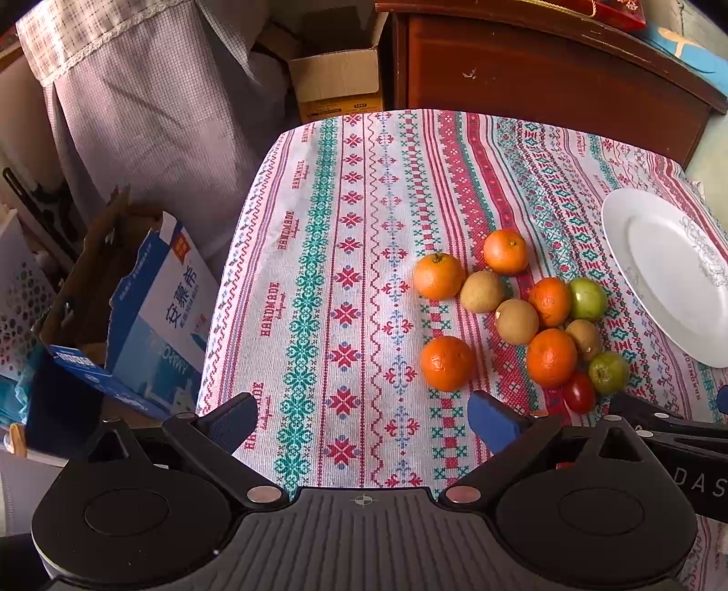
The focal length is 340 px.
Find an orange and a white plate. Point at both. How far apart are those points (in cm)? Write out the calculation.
Orange: pixel (446, 360), depth ≈ 16.9 cm
White plate: pixel (653, 247), depth ≈ 23.1 cm
Offset in the image plane ≈ 24.8 cm
Depth offset = 23.1 − 16.9 = 6.2 cm
Straight-line distance = √(offset in the image plane² + depth offset²) = √(24.8² + 6.2²) = 25.6 cm
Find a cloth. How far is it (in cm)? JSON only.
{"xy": [322, 327], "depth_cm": 20.9}
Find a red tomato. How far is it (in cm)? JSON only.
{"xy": [580, 394], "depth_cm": 16.3}
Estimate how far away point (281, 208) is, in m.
0.267
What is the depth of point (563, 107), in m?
0.288
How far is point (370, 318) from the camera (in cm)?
21.2
